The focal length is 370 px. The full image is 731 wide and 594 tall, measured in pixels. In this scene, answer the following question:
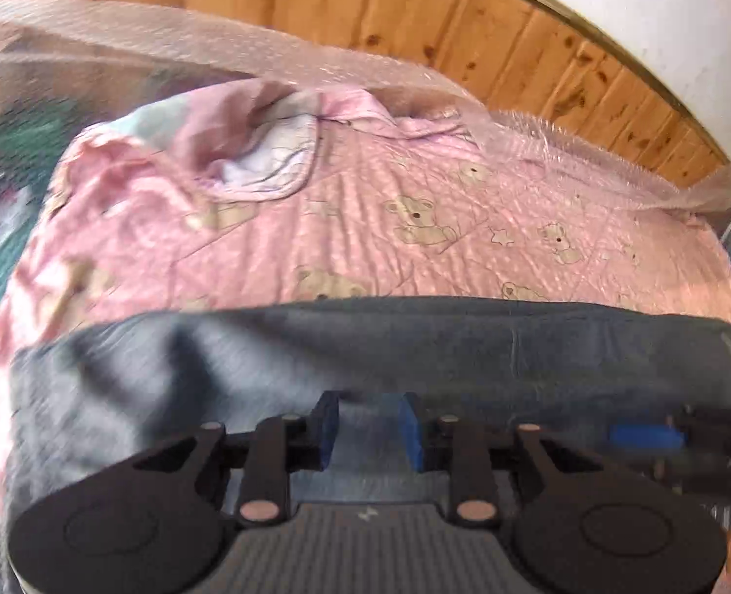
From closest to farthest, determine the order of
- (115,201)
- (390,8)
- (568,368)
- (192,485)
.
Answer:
(192,485), (568,368), (115,201), (390,8)

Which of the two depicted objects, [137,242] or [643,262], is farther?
[643,262]

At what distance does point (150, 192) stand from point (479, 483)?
24.5cm

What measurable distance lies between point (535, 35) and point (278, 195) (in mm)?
374

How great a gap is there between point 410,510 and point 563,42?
50.7 cm

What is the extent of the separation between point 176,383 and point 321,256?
106 millimetres

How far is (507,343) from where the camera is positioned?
168mm

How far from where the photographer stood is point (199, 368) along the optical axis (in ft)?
0.500

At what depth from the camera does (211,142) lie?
9.22 inches

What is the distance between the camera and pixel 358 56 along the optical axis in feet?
1.044

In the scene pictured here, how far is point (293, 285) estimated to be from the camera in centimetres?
19.4

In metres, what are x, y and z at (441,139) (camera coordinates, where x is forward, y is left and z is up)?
(0.298, -0.067, 0.140)

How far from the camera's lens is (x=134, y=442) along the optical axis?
128 mm

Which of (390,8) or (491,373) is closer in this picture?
(491,373)

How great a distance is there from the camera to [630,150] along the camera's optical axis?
1.377 feet

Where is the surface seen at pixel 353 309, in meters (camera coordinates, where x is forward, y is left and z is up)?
(0.168, 0.006, -0.006)

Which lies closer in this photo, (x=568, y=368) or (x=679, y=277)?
(x=568, y=368)

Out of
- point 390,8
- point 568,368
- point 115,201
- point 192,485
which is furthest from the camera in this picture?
point 390,8

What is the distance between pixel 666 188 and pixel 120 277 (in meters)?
0.684

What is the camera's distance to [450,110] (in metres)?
0.330

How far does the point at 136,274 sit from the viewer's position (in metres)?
0.176

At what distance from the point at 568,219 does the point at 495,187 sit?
0.252 feet

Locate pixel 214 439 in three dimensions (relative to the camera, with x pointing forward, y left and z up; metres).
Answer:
(0.081, 0.038, -0.035)
